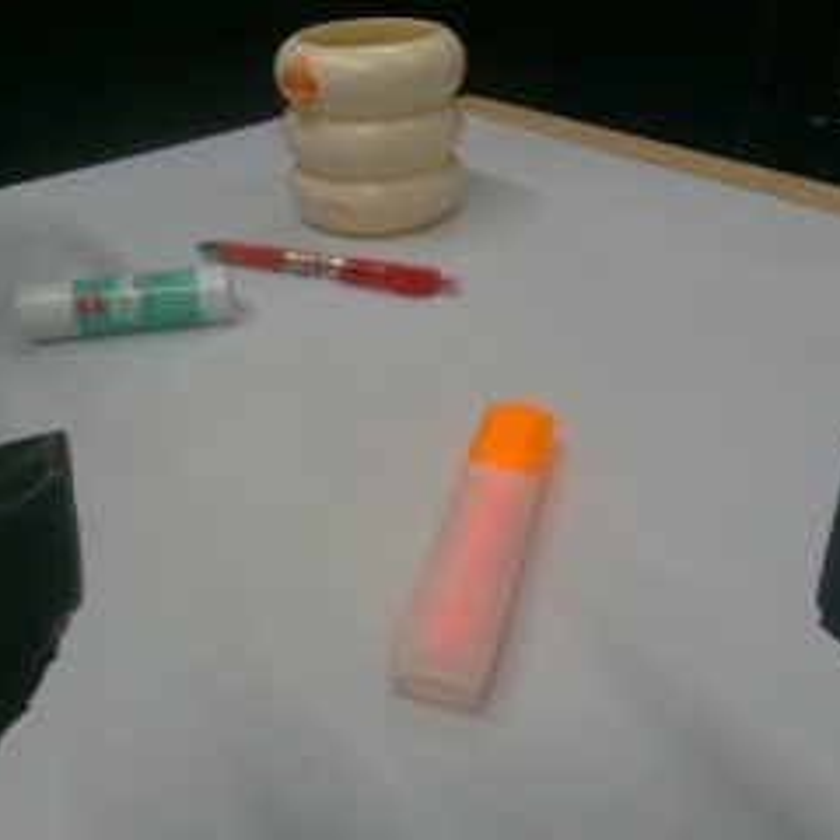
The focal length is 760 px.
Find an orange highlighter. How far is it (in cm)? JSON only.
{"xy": [449, 631], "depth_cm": 19.5}
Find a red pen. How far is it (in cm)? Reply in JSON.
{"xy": [400, 278], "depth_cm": 37.0}
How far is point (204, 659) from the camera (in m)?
0.210
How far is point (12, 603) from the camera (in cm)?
7.4
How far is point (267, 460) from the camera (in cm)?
27.7
